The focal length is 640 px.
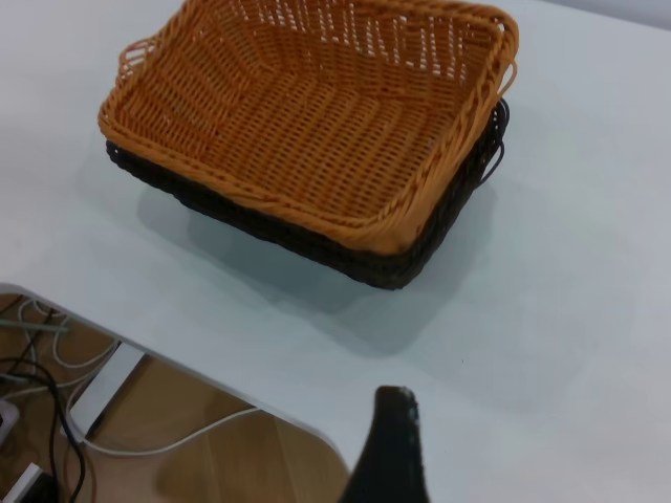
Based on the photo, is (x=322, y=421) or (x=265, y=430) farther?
(x=265, y=430)

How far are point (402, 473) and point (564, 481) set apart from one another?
40.4 centimetres

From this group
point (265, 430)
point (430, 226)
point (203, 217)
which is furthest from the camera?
point (265, 430)

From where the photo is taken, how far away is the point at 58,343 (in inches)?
59.30

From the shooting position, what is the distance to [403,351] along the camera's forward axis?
511 millimetres

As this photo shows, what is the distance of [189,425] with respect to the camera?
4.432 feet

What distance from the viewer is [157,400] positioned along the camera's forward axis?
138.9cm

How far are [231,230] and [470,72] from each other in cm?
25.3

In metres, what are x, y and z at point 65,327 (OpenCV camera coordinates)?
(-0.626, 0.167, 1.524)

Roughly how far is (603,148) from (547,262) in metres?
0.145

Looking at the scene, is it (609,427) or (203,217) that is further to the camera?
(203,217)

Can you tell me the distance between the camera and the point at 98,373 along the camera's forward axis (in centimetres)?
142.3

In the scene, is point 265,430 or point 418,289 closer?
point 418,289

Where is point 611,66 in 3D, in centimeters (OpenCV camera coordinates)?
(29.2, -19.8, 66.9)

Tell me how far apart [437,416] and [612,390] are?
0.432 ft

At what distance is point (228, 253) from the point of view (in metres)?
0.578

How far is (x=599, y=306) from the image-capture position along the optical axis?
1.703 ft

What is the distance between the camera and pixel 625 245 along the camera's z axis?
1.798 feet

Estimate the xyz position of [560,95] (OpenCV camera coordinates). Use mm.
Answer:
(233, -164, 652)

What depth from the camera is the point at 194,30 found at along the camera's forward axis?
0.567 meters

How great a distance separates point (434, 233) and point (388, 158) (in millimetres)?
88

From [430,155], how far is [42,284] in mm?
380

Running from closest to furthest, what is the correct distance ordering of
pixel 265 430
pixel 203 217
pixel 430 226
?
1. pixel 430 226
2. pixel 203 217
3. pixel 265 430
